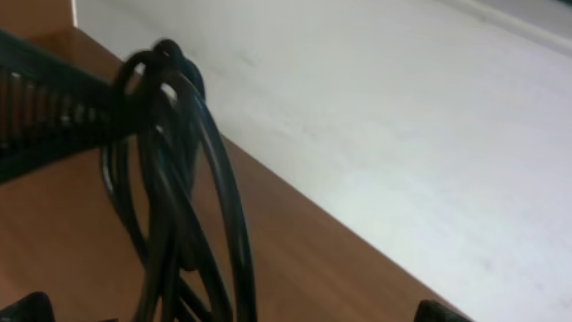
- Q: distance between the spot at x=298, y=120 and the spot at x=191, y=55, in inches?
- Just about 9.8 in.
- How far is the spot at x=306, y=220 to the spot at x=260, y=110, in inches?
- Close to 7.9 in.
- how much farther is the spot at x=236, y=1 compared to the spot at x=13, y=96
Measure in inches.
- Roughly 19.6 in.
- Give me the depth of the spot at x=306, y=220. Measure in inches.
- About 26.9 in from the camera.
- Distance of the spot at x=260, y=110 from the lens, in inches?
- Roughly 27.8 in from the viewpoint.
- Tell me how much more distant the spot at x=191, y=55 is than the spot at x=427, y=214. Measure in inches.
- About 6.2 in.
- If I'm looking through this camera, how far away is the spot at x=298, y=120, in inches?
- Its depth is about 26.2 in.
